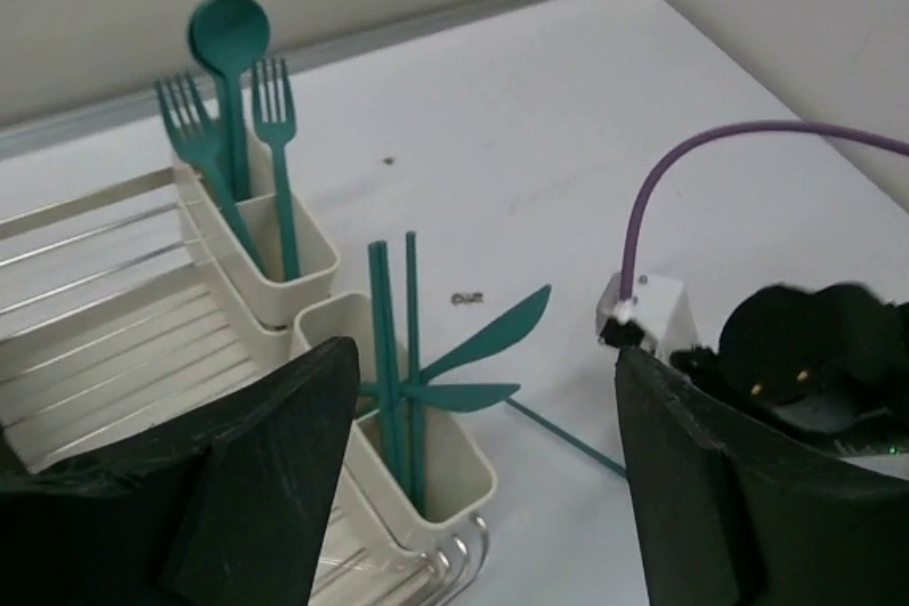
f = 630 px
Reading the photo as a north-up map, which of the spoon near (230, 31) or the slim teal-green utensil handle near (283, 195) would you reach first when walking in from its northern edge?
The spoon
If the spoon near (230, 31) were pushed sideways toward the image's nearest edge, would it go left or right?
Left
